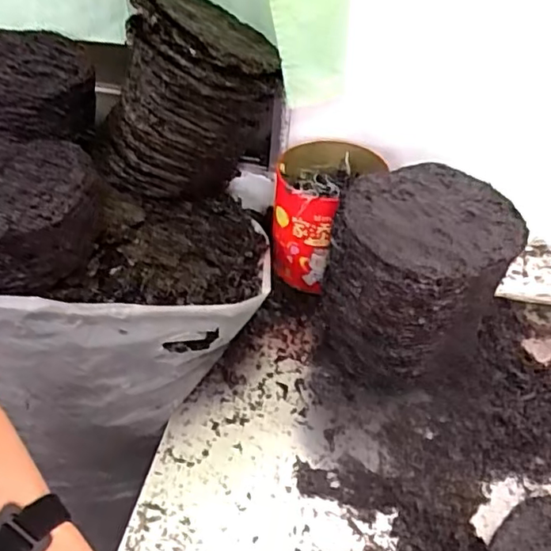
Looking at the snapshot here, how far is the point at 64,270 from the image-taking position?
0.70 m

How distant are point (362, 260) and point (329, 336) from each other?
21.3 cm

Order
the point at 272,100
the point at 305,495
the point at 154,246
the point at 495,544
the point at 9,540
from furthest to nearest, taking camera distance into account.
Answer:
the point at 272,100
the point at 154,246
the point at 305,495
the point at 495,544
the point at 9,540

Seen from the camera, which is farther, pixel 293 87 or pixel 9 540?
pixel 293 87

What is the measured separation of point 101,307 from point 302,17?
1.587ft

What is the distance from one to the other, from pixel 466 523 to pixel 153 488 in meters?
0.37

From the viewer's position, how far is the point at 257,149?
103.5 cm

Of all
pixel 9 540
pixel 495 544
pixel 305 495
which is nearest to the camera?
pixel 9 540

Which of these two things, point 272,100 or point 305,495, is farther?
point 272,100

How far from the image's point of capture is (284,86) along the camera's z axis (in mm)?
861

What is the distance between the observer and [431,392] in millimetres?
800

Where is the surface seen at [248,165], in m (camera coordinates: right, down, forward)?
(-0.046, -0.192, 1.005)

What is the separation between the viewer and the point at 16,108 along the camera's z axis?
30.31 inches

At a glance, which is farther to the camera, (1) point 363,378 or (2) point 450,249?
(1) point 363,378

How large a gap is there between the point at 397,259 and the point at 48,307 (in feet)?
1.31

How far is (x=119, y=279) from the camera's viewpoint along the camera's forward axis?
0.74 meters

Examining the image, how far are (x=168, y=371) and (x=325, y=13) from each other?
20.63 inches

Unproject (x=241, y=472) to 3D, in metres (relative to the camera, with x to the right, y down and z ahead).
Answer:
(-0.042, 0.241, 0.705)

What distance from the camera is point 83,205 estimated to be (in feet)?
2.21

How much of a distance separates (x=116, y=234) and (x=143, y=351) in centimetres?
17.3

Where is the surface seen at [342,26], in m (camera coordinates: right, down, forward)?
(0.091, -0.337, 0.786)

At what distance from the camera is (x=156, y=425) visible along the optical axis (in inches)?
29.79

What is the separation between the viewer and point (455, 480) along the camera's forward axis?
0.71 m
